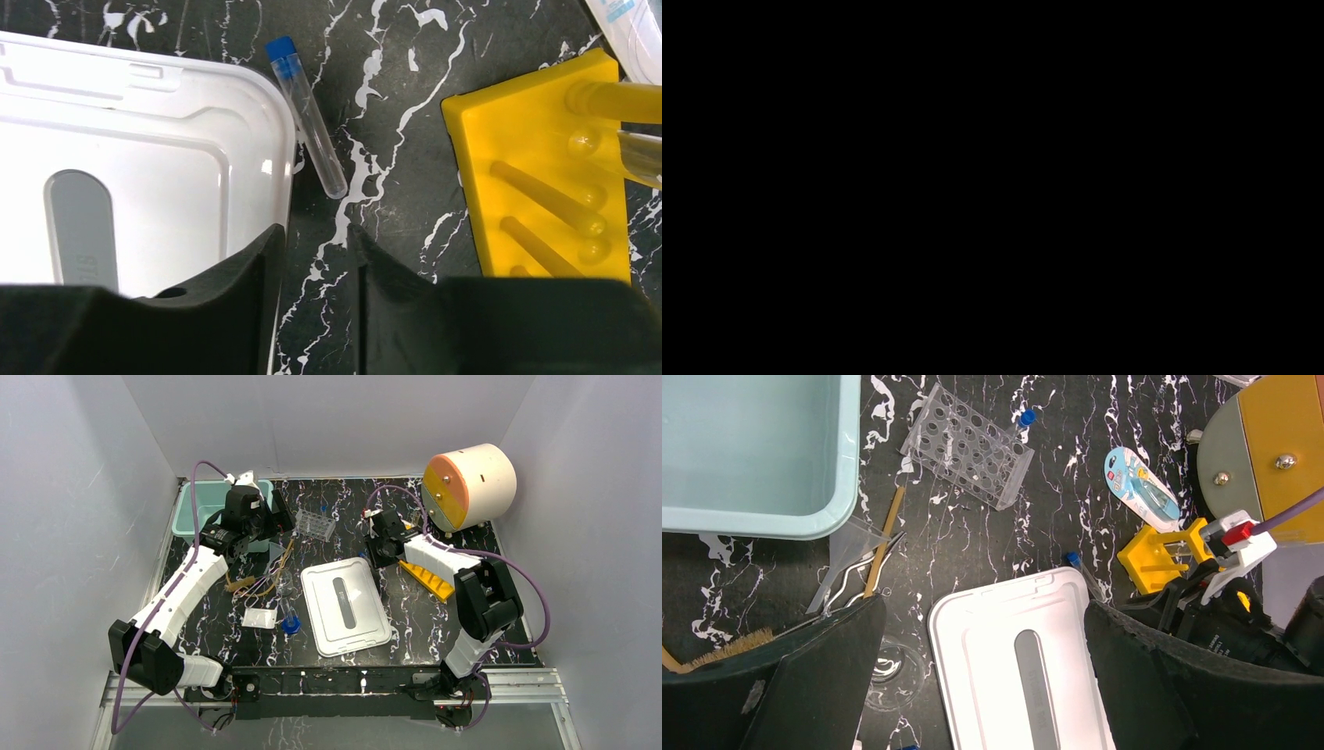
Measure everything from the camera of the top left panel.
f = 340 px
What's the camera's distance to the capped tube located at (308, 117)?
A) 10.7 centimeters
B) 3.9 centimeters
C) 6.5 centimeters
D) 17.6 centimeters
D
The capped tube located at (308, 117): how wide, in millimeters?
13 millimeters
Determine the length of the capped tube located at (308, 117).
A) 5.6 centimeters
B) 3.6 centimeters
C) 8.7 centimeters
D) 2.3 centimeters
C
